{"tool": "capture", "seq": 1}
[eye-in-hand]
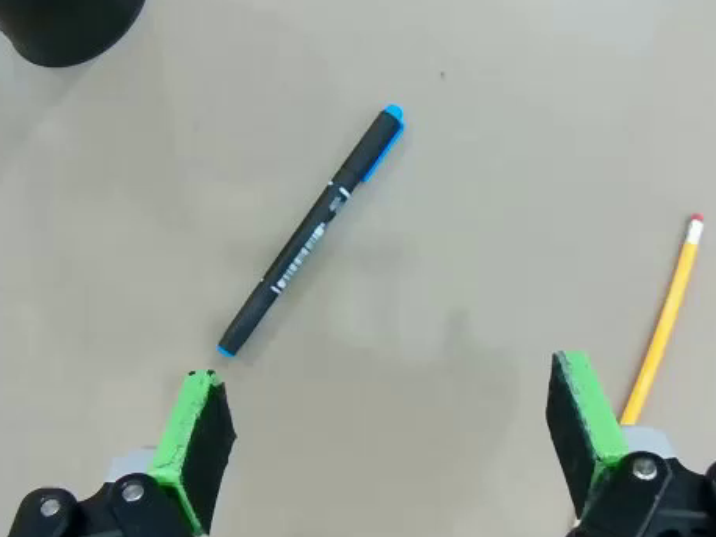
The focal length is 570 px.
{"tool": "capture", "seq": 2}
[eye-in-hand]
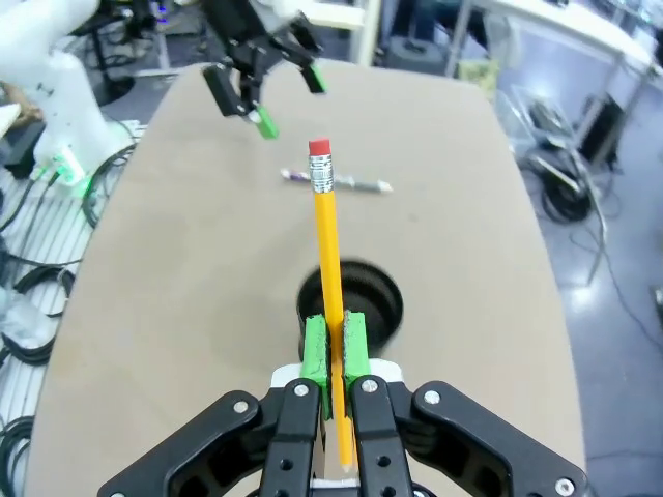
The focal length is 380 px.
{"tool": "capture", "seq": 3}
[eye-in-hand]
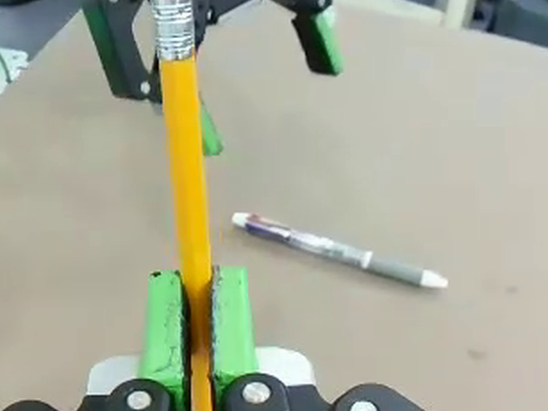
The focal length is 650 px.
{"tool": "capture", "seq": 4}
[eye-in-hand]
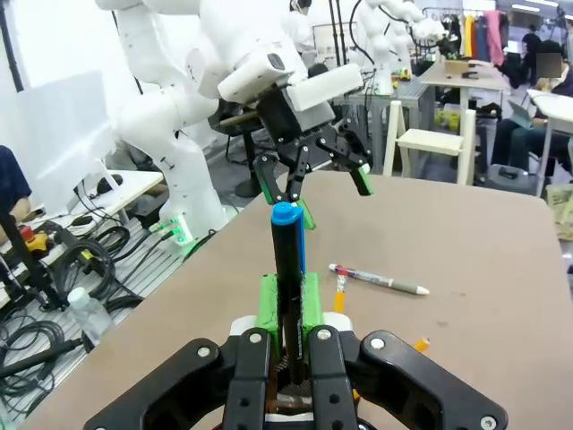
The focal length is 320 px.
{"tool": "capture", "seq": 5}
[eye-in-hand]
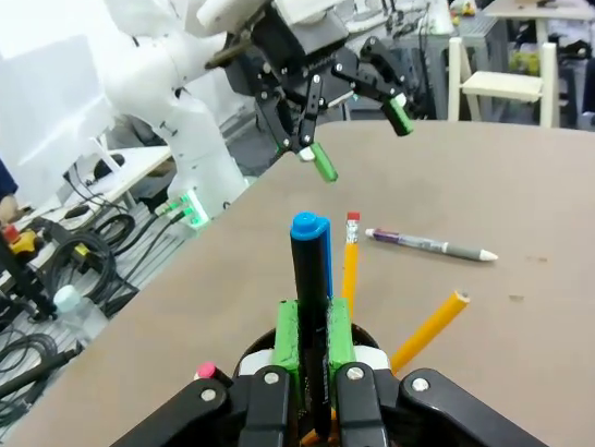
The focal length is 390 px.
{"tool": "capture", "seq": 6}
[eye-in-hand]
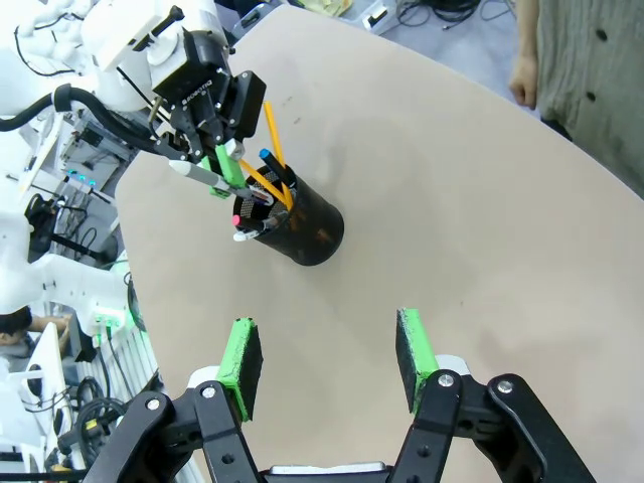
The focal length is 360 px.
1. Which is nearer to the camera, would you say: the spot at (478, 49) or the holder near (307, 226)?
the holder near (307, 226)
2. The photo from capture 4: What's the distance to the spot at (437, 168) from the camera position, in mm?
approx. 2484 mm
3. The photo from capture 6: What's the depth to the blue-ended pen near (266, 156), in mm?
approx. 326 mm
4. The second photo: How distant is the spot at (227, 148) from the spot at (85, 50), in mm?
approx. 3025 mm
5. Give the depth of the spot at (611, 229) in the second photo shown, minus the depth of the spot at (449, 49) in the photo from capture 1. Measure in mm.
1386 mm
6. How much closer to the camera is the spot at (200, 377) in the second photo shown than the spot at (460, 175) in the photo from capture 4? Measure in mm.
969 mm
